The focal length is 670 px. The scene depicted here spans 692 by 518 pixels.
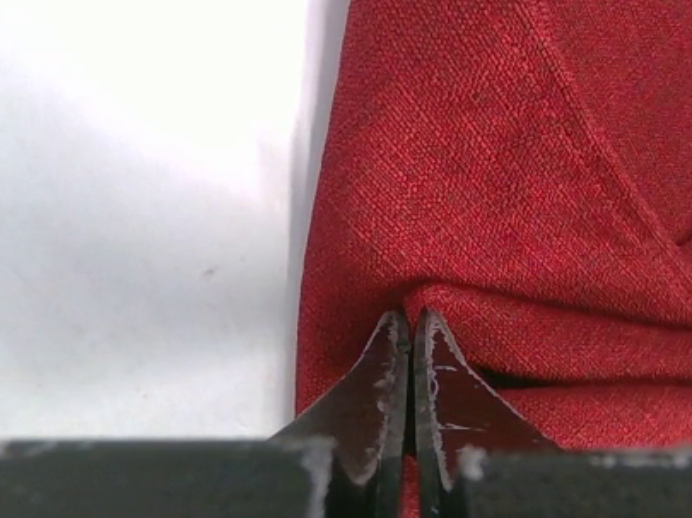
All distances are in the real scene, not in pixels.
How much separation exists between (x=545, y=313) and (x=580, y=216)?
1.00 inches

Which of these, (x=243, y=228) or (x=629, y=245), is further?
(x=629, y=245)

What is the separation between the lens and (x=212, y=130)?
12.9 centimetres

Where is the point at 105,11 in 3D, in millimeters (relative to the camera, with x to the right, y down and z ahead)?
(-42, -43, 119)

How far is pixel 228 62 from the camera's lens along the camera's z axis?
0.127 m

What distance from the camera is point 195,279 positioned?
0.135m

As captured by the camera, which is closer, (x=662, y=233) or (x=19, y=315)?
(x=19, y=315)

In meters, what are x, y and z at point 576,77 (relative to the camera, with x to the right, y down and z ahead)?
(0.054, -0.043, 0.150)

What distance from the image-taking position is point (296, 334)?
0.474 feet

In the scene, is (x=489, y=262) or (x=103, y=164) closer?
(x=103, y=164)

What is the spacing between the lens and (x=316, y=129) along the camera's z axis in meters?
0.136

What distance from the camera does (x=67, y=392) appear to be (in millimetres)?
132

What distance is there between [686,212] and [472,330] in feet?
0.243

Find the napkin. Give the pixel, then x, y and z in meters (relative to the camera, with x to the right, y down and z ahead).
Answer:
[583,88], at (0.057, -0.041, 0.152)

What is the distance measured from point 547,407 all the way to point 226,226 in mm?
87

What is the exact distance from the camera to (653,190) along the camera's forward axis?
0.167 metres

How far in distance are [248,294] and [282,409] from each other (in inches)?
1.09

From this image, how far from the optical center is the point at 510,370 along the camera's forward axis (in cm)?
15.6
